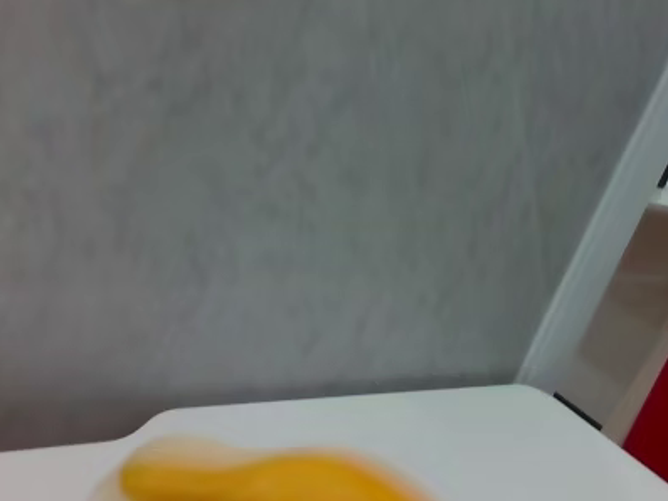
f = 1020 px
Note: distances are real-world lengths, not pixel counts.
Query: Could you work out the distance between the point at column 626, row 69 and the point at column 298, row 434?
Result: ~0.329 meters
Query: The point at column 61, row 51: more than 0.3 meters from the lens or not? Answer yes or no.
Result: Yes
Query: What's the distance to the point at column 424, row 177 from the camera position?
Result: ~0.626 meters
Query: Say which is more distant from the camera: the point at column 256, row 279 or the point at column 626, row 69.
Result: The point at column 626, row 69
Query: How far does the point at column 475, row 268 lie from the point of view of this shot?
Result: ~0.709 meters
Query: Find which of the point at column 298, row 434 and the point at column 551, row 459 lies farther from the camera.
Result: The point at column 551, row 459
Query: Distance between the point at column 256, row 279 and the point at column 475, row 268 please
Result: ~0.187 meters
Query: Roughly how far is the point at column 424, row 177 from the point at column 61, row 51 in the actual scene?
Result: ~0.255 meters
